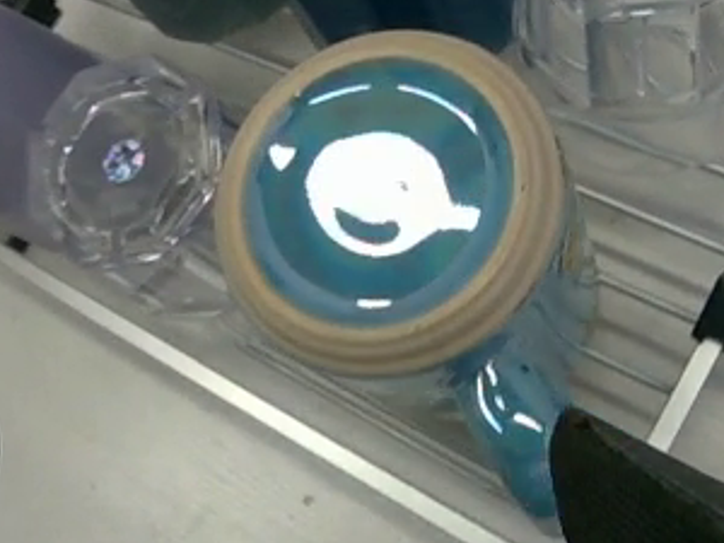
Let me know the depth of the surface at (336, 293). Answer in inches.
About 8.4in.

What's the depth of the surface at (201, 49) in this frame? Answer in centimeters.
About 43.6cm.

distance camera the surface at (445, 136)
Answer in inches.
About 8.5in.

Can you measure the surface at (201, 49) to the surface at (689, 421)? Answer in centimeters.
About 26.1cm.

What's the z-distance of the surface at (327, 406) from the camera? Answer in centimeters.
About 38.0cm.

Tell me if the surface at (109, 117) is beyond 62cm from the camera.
No.

